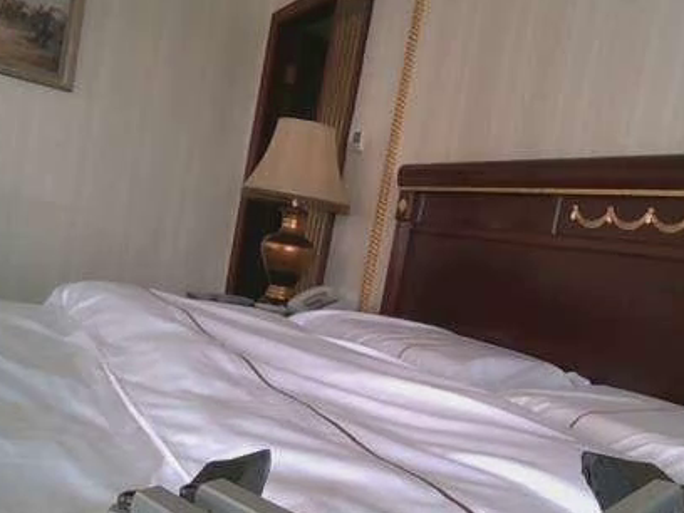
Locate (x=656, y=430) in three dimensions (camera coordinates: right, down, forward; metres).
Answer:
(0.469, 0.258, 0.925)

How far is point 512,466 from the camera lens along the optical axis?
1.957 feet

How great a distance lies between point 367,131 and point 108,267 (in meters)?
1.701

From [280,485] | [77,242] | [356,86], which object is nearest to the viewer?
[280,485]

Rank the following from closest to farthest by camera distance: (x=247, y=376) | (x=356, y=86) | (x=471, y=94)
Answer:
(x=247, y=376)
(x=471, y=94)
(x=356, y=86)

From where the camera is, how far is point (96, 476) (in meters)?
0.615

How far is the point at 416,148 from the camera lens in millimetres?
2369

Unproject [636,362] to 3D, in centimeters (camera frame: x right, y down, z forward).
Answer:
(65.9, 23.7, 140.7)

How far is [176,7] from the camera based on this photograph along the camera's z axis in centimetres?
364.2

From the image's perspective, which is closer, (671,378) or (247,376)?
(247,376)

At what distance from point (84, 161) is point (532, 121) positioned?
2454 millimetres

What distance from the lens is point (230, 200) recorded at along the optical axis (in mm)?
3868

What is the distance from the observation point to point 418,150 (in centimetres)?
235.6

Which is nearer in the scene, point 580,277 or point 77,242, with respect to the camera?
point 580,277

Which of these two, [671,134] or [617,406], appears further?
[671,134]

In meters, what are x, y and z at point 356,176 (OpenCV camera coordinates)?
(0.063, -0.320, 2.720)

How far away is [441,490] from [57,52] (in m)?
3.406

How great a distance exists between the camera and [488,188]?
74.76 inches

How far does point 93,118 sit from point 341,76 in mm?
1367

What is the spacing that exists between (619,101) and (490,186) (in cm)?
42.4

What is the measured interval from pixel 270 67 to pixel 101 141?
3.201 feet

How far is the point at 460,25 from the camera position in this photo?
226.3cm

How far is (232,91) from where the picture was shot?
150.42 inches
